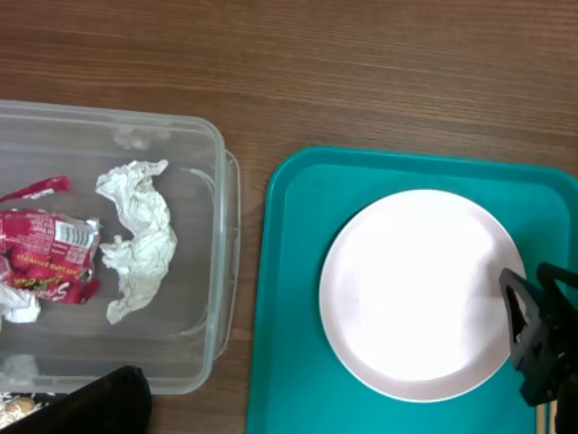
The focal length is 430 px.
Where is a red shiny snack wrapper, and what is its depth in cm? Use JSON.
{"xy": [44, 243], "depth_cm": 35.1}
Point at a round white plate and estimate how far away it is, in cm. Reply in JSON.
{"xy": [422, 251], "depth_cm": 39.5}
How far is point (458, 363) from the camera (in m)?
0.39
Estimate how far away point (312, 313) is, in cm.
39.0
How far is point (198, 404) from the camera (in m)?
0.38
